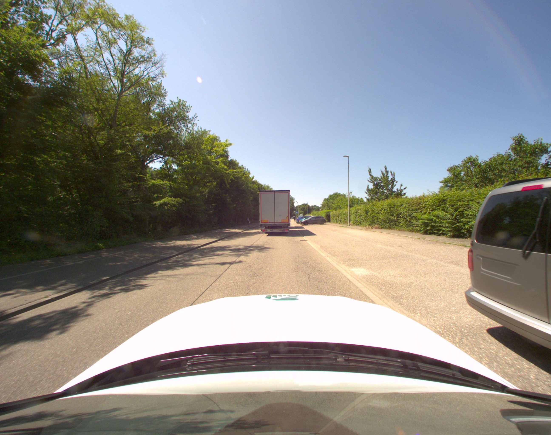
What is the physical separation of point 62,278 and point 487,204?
882cm

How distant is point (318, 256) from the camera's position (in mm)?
8072

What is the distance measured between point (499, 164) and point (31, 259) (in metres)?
19.8

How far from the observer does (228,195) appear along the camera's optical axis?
37.6 metres

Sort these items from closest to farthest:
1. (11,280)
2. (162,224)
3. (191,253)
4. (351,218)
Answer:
1. (11,280)
2. (191,253)
3. (162,224)
4. (351,218)

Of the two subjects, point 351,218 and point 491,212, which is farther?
point 351,218

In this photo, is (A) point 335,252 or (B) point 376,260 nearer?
(B) point 376,260

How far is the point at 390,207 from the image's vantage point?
1670cm

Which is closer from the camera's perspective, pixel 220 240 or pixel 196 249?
pixel 196 249

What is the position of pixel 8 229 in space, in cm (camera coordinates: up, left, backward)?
(-55, 1144, -871)

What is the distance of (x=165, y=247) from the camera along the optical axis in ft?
37.4

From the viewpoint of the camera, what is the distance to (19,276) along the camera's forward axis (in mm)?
5526

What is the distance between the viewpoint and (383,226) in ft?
58.6

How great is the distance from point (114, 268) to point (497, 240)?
29.2 ft

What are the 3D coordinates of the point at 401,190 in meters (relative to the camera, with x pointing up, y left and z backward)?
(2.76, -13.45, -22.66)

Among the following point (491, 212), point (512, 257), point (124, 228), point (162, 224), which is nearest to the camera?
point (512, 257)

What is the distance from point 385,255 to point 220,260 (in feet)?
19.5

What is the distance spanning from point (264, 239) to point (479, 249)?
13.1 m

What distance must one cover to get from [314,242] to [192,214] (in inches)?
587

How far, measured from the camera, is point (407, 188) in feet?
73.5

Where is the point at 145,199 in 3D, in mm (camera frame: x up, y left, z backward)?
(1242, 9773, -15012)

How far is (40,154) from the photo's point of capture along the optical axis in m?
7.74

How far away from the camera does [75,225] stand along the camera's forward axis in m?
10.7
